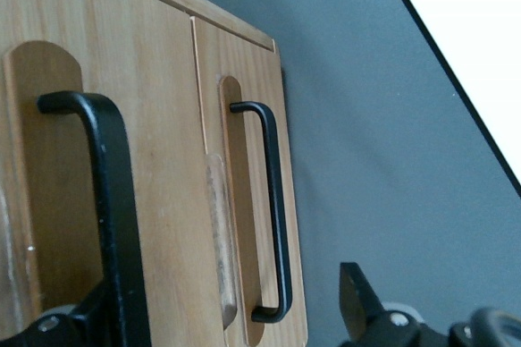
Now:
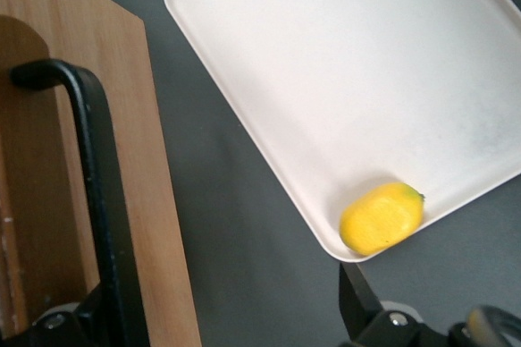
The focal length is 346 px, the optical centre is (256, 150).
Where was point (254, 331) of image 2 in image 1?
hidden
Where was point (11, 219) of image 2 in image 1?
moved
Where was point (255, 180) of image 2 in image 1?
[466, 164]
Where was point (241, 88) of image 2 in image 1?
[465, 48]
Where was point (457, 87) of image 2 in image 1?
out of view
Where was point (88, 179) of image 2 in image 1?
on the gripper
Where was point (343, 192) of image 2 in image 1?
out of view
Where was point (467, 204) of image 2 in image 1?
out of view
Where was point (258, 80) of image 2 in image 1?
[493, 39]
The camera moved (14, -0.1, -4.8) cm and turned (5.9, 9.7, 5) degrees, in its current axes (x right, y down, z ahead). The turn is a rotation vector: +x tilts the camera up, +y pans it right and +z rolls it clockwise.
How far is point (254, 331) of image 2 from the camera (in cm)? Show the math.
Match in image 1: hidden, so can't triangulate
Depth by eye ≈ 39.0 cm
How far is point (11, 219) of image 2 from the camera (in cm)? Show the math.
Match in image 1: it moved, so can't triangulate
Depth by eye ≈ 12.2 cm
